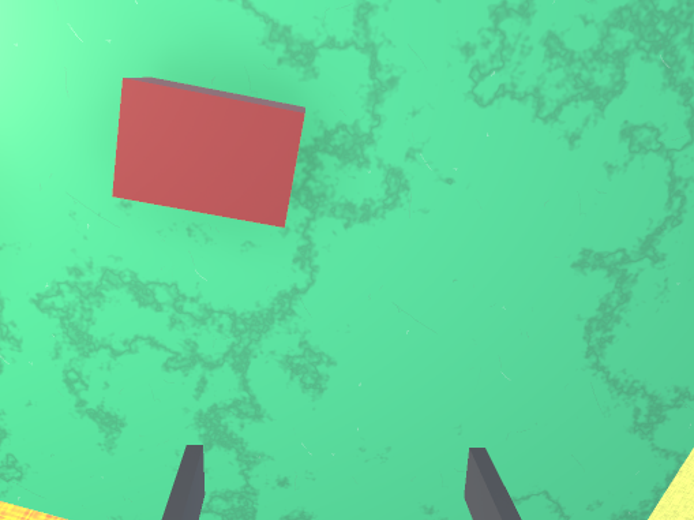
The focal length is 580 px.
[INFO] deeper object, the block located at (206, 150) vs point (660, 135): Point (660, 135).
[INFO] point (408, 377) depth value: 33 cm.
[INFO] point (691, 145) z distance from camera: 30 cm.
